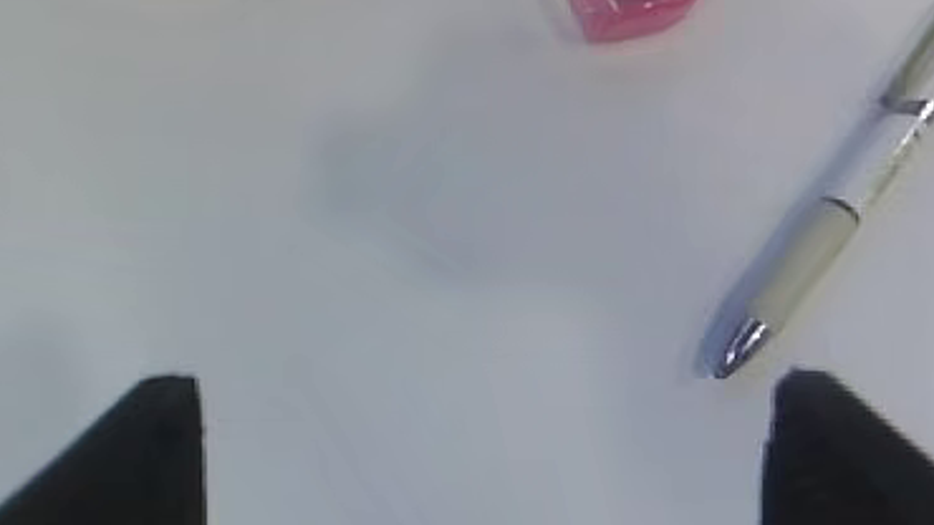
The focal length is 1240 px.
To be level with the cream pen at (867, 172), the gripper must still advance 19.6 centimetres.
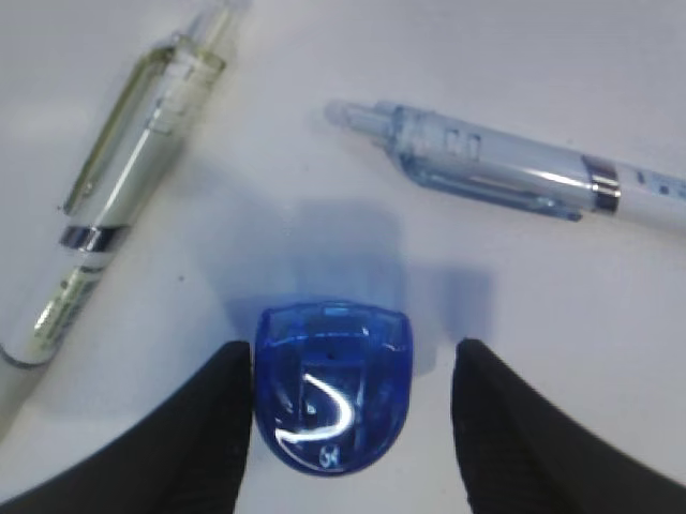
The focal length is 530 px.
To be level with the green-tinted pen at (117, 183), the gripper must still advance 0.9 centimetres.
